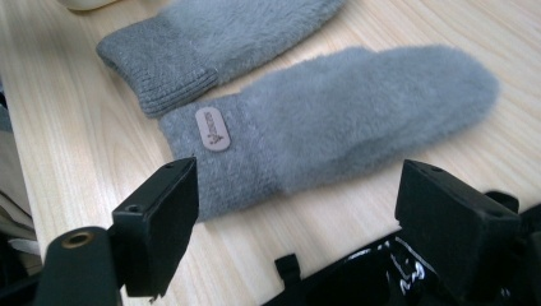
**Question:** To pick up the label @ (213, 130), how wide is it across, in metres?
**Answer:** approximately 0.016 m

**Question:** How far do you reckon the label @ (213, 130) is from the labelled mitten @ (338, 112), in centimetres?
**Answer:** approximately 7.9 cm

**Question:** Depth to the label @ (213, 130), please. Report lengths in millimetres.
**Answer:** approximately 172 mm

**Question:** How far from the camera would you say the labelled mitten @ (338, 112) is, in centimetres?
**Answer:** approximately 17.5 cm

